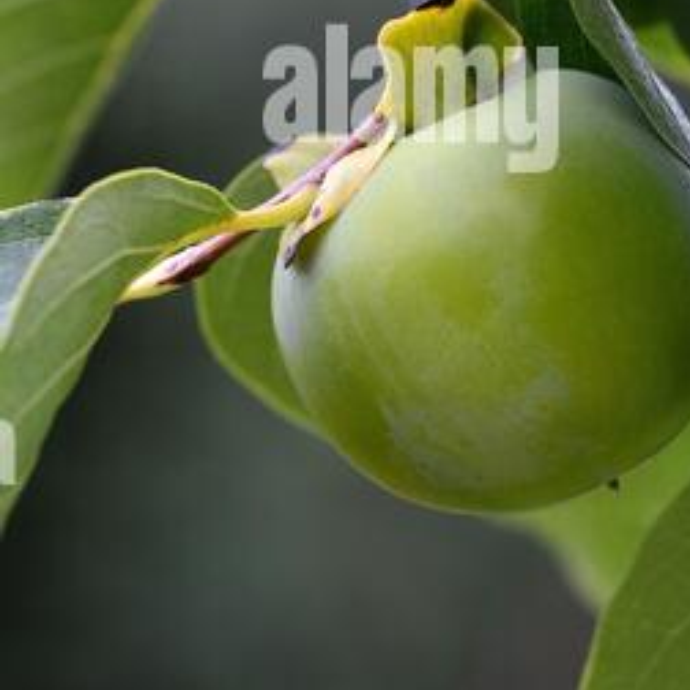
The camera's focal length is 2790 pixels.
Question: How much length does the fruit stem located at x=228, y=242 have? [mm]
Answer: 42

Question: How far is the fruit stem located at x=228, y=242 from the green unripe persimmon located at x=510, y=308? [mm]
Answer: 44

